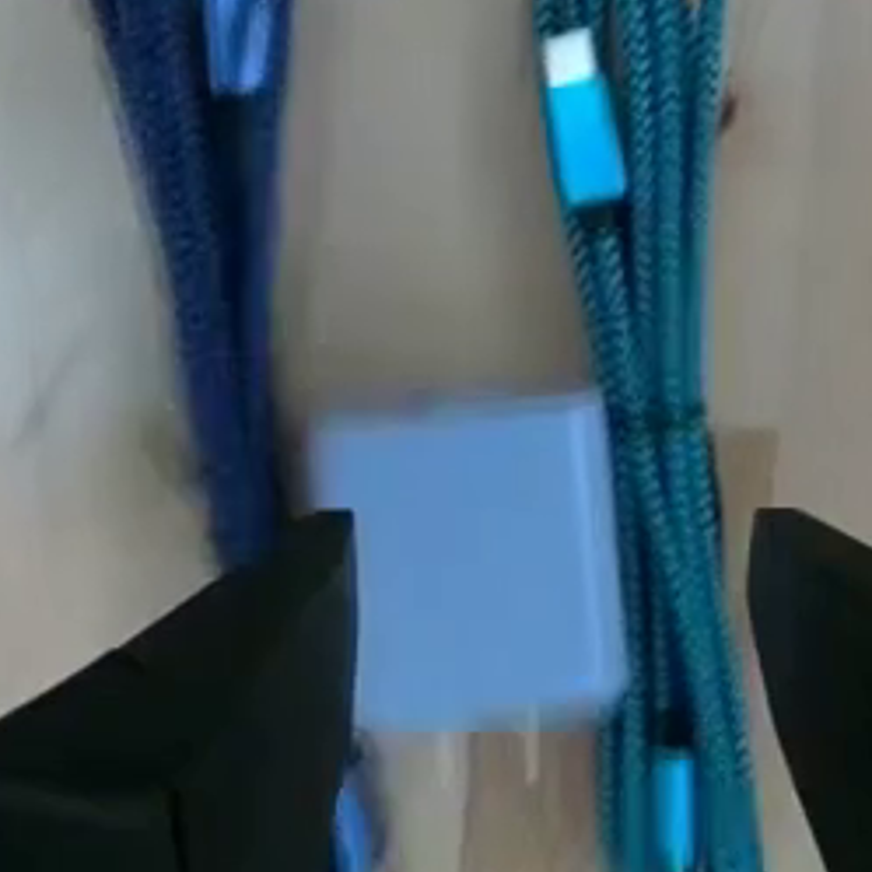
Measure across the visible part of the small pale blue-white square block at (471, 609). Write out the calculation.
Real span: about 4.5 cm
Edges: (452, 404), (483, 725)
Span in the image = sqrt((483 - 452)^2 + (725 - 404)^2) = 322 px
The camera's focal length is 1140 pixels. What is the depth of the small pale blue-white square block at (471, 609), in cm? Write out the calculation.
Distance from the camera = focal length * real span / span in the image = 1140 * 4.5 / 322 = 15.9 cm
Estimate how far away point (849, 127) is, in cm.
18.0
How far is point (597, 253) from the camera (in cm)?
16.8
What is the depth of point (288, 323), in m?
0.177
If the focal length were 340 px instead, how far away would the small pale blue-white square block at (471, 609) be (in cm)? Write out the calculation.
Distance from the camera = focal length * real span / span in the image = 340 * 4.5 / 322 = 4.8 cm
